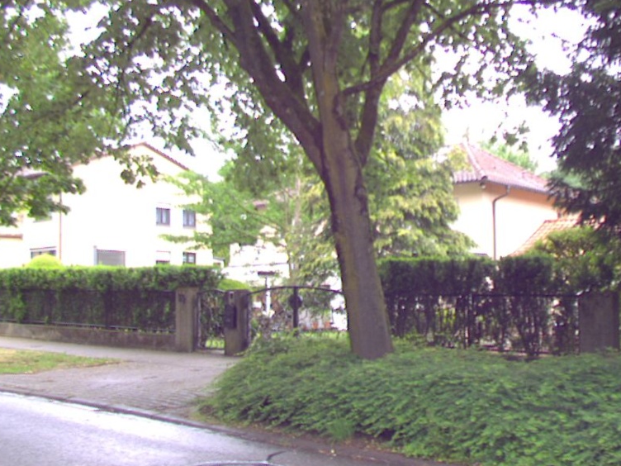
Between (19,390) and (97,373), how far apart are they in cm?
252

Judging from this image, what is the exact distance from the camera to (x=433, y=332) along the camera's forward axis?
45.6ft

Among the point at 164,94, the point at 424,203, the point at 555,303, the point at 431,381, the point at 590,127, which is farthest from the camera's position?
the point at 424,203

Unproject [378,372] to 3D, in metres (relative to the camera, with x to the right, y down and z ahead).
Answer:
(0.74, 1.46, 8.77)

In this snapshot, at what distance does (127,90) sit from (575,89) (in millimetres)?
7230

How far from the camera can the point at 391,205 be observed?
44.1 feet

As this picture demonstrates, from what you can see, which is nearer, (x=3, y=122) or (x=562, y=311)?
(x=562, y=311)

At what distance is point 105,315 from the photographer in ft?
66.6

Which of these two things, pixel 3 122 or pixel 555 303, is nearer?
pixel 555 303

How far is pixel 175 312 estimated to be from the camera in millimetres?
18650

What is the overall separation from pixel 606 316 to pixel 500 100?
459 cm

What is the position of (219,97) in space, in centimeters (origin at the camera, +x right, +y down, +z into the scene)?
(-170, -248, 1580)

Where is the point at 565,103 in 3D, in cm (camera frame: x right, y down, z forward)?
(356, -175, 1137)

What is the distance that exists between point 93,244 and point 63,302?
2553 cm

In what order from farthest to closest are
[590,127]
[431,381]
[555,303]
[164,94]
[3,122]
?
[164,94] → [3,122] → [555,303] → [590,127] → [431,381]

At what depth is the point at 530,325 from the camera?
12.6 meters

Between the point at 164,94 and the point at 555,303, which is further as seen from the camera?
the point at 164,94

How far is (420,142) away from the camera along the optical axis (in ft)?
72.2

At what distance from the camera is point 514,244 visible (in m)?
32.9

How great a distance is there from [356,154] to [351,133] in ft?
0.88

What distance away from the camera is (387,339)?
9855 mm

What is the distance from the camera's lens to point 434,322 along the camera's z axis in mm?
14103

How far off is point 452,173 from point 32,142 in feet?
35.9
